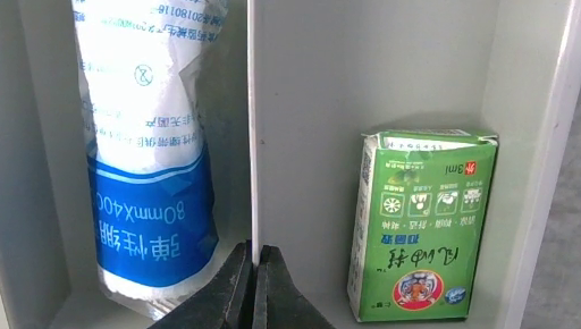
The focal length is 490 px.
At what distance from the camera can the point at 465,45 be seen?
144 mm

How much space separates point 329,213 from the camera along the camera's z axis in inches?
6.13

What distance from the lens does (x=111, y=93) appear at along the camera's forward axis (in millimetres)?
111

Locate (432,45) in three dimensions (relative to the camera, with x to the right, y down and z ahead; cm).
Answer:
(4.1, -3.4, 14.4)

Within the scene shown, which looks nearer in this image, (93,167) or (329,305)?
(93,167)

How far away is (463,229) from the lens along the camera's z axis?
0.454 feet

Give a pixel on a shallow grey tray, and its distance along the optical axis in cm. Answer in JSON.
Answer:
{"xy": [540, 150], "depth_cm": 11.8}

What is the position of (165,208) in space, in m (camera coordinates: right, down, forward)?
(-0.031, 0.011, 0.121)

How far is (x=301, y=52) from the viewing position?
0.140 m

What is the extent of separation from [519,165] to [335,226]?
5.7 centimetres

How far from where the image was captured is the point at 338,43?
141 millimetres

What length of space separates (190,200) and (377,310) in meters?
0.065

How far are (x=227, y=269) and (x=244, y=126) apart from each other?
0.043 m

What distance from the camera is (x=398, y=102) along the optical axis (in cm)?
14.7

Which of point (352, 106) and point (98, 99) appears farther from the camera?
point (352, 106)

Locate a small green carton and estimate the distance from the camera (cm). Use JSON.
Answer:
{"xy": [422, 222], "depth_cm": 13.7}

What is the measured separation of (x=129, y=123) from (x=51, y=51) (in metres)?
0.041

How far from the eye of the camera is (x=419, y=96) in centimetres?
14.7

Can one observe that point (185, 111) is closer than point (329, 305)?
Yes

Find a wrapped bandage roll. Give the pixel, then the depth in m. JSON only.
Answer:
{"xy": [143, 150], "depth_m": 0.115}
